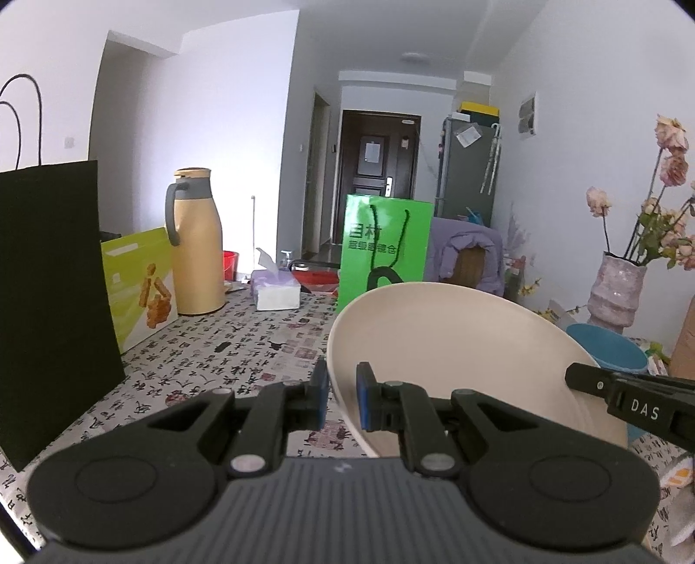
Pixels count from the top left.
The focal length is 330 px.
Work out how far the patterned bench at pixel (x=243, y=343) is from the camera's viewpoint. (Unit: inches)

Estimated at 24.0 inches.

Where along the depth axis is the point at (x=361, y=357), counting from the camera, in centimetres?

That's 19.2 centimetres.

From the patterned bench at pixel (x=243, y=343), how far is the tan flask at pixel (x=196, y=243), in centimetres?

I get 24.6 centimetres.

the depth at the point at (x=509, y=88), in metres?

The point at (x=509, y=88) sits about 2.476 metres away.

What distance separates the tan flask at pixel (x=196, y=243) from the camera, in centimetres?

About 65.5 centimetres.

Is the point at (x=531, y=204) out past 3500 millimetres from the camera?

No

